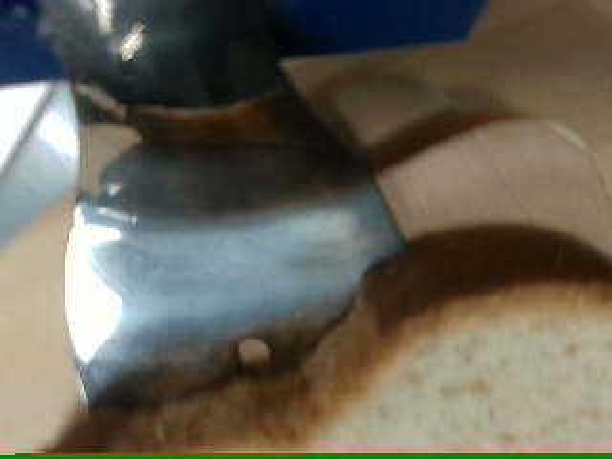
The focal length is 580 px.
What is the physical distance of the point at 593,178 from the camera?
0.074 m

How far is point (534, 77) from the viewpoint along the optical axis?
10.3 centimetres

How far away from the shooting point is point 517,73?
0.102m

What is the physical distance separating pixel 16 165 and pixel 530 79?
0.092 meters

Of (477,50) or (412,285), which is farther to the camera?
(477,50)

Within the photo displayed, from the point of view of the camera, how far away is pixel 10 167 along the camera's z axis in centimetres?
10.5

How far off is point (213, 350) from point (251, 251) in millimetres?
14

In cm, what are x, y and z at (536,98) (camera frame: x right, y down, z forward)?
(3.9, -2.3, 10.4)

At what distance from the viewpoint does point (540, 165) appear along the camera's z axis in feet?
0.235

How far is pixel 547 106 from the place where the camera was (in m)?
0.105

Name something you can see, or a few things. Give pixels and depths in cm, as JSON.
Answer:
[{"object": "wooden plate", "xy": [479, 173], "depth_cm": 7.1}]

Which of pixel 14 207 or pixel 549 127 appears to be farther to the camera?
pixel 14 207

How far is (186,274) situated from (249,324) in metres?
0.010

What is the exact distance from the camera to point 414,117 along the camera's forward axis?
3.17 inches

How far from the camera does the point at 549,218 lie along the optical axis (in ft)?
0.242

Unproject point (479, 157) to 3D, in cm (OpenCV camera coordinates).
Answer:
(2.0, -0.8, 7.0)
